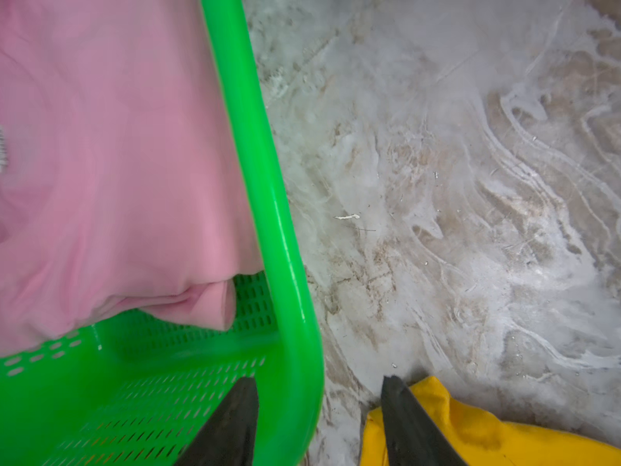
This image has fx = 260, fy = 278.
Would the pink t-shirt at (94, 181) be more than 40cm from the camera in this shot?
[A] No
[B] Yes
A
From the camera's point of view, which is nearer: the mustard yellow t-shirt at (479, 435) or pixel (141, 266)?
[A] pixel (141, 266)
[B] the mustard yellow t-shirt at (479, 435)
B
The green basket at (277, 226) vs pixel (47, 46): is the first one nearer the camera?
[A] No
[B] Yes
B
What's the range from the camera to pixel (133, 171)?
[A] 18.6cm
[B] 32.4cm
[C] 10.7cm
A
